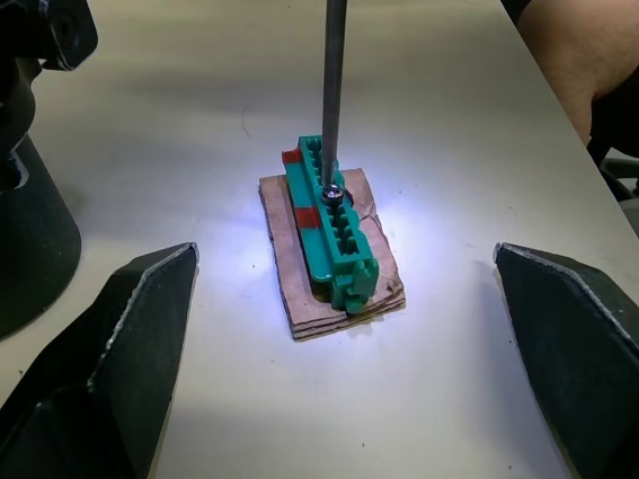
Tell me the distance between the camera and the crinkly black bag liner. I don't see any crinkly black bag liner in this image.
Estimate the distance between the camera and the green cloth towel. I don't see a green cloth towel.
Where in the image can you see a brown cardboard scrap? (291,286)
